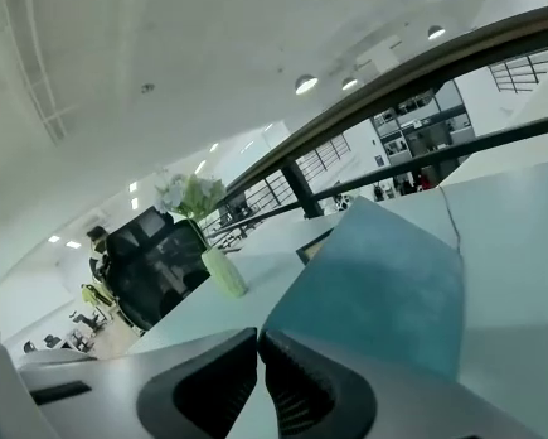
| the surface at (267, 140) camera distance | 428.6 centimeters |
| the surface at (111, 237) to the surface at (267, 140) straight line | 411.0 centimeters |
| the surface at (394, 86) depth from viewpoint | 35.0 centimeters |
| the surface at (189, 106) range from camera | 248.0 centimeters |
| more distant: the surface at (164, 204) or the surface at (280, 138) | the surface at (280, 138) |
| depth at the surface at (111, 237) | 68.1 centimeters |
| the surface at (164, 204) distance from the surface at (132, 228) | 56.7 centimeters |
